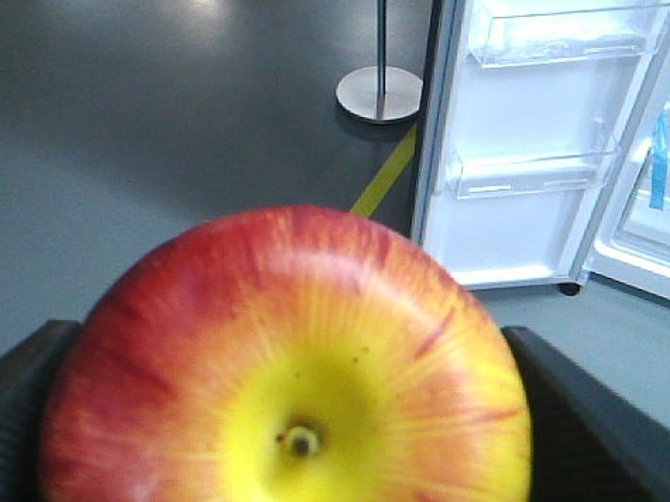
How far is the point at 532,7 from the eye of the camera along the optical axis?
102.3cm

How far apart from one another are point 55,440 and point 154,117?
204.9cm

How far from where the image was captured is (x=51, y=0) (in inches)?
99.22

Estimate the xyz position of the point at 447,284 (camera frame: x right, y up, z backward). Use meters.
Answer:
(0.017, -0.005, -0.106)

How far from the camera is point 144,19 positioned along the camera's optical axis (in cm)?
242.6

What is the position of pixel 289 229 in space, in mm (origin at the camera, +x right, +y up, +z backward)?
(-7, 3, -101)

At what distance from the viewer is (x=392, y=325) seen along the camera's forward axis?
0.318 feet

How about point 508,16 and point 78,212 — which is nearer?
point 508,16

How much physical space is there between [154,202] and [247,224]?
5.743 ft

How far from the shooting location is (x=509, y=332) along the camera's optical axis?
0.116 metres

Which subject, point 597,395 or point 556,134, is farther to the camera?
point 556,134

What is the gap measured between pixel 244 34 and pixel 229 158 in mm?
661

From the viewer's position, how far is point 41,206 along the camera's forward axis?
177.7 centimetres

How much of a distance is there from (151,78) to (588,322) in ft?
4.825

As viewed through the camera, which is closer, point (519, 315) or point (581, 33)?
point (581, 33)

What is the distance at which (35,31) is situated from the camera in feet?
7.780

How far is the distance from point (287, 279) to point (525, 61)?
101.1 centimetres

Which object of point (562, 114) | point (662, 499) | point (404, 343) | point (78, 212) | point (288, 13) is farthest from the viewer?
point (288, 13)

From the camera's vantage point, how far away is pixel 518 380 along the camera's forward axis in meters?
0.105

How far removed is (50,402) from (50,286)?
1630mm

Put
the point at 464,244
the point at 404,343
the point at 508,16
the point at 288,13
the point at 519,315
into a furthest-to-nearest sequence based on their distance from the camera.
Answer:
the point at 288,13
the point at 519,315
the point at 464,244
the point at 508,16
the point at 404,343

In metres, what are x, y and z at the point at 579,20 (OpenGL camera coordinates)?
(0.358, 0.341, -1.034)

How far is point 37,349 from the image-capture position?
10.1cm
